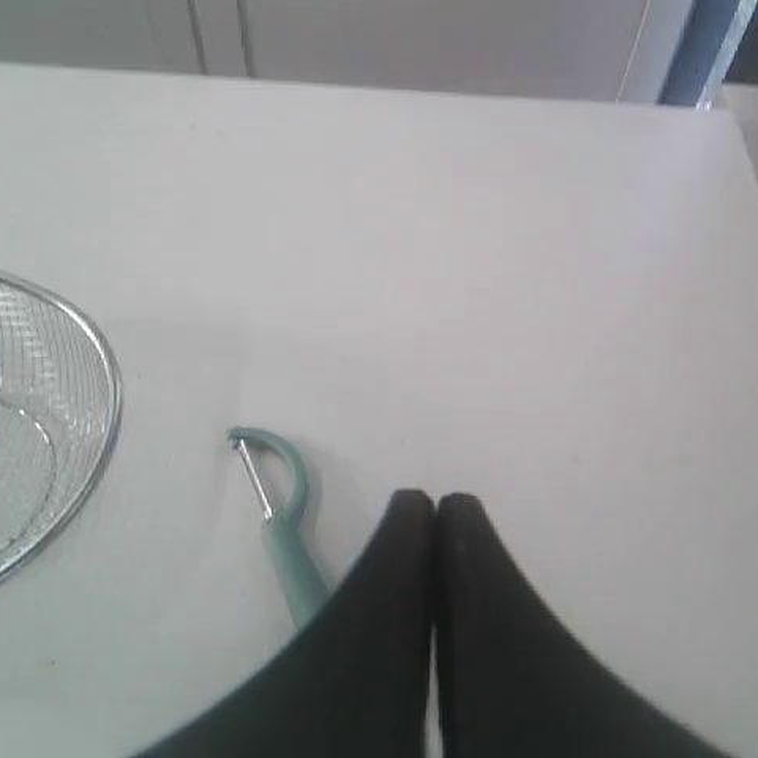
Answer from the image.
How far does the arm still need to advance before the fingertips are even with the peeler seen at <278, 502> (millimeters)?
266 mm

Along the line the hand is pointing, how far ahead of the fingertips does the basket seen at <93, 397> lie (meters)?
0.278 m

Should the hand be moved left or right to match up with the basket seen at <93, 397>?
Left

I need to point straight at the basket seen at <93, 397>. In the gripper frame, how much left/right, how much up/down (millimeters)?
Left by 178 mm, down by 94 mm

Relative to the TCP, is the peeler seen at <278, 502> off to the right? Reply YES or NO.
NO

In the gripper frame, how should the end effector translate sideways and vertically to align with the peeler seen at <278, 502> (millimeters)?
Left by 84 mm, down by 152 mm

